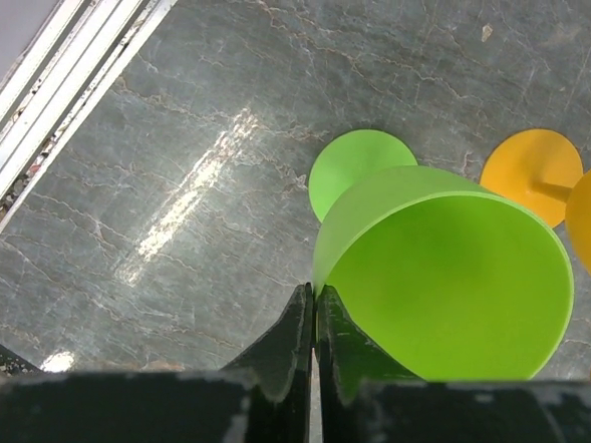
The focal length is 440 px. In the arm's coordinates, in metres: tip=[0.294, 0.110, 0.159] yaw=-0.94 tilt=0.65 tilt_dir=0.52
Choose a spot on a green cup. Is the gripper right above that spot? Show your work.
Green cup: pixel (440, 260)
Where the gripper would land: (300, 218)
Error right in the image ≈ 0.058 m
Error up in the image ≈ 0.000 m
Image right, in the arm's axes = (cos(yaw), sin(yaw)) = (cos(-0.94), sin(-0.94)) = (0.590, -0.808)
Image up, in the arm's axes = (-sin(yaw), cos(yaw)) = (0.808, 0.590)
Move = error right × image right + error up × image up = 0.058 × (0.590, -0.808) + 0.000 × (0.808, 0.590) = (0.034, -0.047) m
Goal = tip + move = (0.294, 0.110) + (0.034, -0.047) = (0.328, 0.063) m
Length of the move = √(0.034² + (-0.047)²) = 0.058 m
Lined up (within 0.02 m)? 0.058 ≥ 0.02, so no
